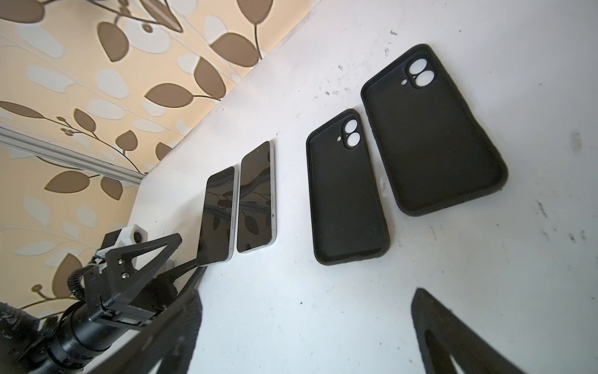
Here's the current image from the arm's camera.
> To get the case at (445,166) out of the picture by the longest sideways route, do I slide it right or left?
Left
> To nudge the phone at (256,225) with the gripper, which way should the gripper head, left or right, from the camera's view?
Left
